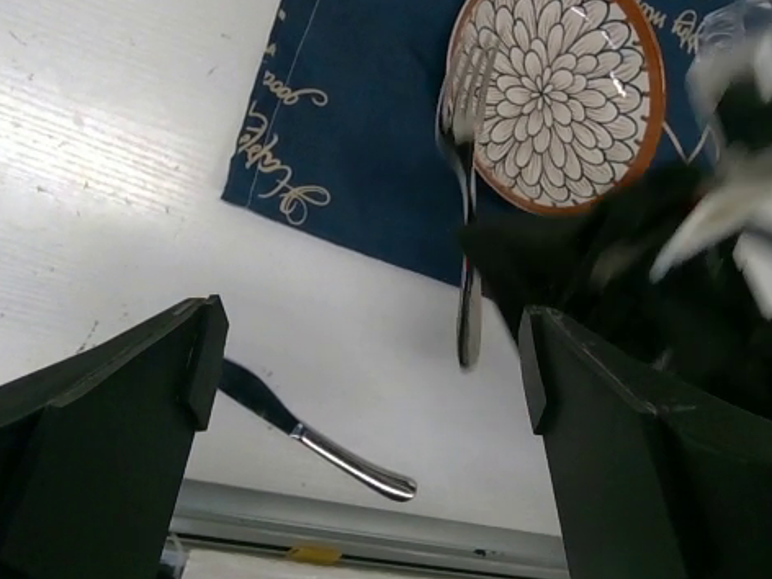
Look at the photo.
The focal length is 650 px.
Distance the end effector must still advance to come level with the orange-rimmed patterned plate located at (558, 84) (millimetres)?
~360 mm

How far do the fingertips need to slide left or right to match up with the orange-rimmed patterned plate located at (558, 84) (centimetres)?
13.9 cm right

